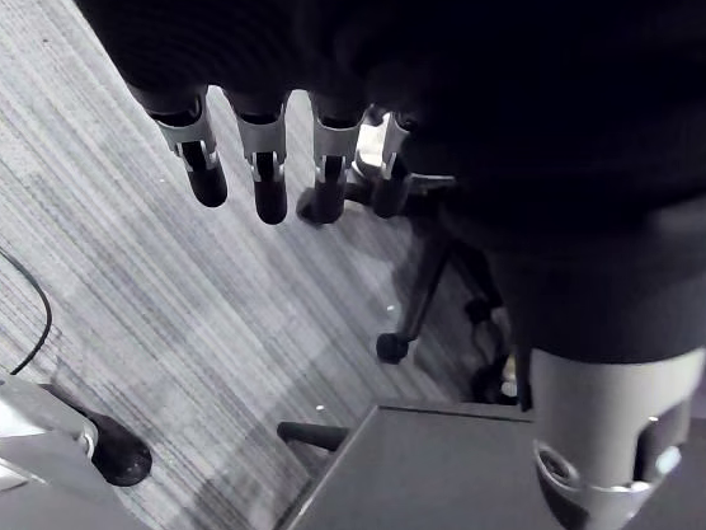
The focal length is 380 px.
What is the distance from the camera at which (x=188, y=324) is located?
59.6 cm

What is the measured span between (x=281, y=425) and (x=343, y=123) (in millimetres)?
602

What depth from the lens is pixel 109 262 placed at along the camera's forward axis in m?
0.550

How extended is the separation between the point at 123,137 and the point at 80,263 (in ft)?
0.650

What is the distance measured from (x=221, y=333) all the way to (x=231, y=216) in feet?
0.648

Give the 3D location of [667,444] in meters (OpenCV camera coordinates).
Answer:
(0.057, 0.032, 0.069)

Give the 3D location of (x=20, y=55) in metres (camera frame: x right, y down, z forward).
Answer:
(-0.454, -0.286, 0.523)

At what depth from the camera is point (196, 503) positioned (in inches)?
22.15

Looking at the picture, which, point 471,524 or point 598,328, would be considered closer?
point 598,328

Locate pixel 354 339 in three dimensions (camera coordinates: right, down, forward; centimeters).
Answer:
(0.3, 14.7, 74.8)

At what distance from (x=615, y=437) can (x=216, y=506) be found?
0.662 m

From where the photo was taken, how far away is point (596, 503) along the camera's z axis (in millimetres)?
78

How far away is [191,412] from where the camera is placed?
58.0 cm

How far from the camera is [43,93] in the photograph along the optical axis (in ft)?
1.745

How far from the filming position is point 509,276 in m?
0.068

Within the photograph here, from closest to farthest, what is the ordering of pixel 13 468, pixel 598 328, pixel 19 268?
pixel 598 328 < pixel 13 468 < pixel 19 268

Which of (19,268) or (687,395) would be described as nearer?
(687,395)

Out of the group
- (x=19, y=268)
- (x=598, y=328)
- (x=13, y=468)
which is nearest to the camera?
(x=598, y=328)

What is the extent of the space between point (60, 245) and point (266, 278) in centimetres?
29.4

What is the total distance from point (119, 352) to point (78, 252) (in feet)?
0.497

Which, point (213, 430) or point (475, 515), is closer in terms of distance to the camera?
point (475, 515)

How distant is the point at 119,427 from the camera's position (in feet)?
1.726

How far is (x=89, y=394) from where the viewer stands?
51.5 centimetres
